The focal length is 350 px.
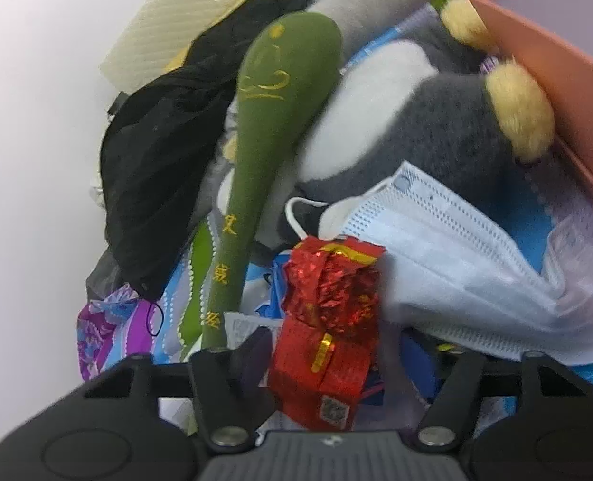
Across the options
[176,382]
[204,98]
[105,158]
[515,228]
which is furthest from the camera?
[105,158]

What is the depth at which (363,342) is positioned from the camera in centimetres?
15.2

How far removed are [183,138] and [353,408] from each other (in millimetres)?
453

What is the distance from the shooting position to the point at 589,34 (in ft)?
0.514

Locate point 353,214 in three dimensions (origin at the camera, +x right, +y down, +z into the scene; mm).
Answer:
(28, -13, 175)

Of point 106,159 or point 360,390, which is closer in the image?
point 360,390

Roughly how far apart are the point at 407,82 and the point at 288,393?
0.641 feet

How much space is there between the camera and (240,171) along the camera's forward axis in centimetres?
26.5

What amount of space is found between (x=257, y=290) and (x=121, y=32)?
6.239ft

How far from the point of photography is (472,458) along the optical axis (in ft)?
0.147

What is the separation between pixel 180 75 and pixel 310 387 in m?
0.551

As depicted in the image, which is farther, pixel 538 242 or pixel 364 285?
pixel 538 242

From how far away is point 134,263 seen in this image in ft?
1.835

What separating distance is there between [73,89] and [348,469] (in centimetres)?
228.4

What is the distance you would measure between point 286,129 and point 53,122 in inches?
83.45

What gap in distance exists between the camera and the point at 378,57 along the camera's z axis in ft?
0.751

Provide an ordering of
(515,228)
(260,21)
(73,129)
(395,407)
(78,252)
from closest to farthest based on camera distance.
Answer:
(395,407) → (515,228) → (260,21) → (78,252) → (73,129)

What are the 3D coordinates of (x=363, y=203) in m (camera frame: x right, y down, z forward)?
(0.033, -0.019, 0.174)

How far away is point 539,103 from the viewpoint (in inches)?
5.44

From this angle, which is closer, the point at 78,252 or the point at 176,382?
the point at 176,382

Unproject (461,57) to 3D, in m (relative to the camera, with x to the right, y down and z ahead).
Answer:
(0.114, -0.133, 0.207)

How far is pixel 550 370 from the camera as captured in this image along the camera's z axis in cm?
6.7

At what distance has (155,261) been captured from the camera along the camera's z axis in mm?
558
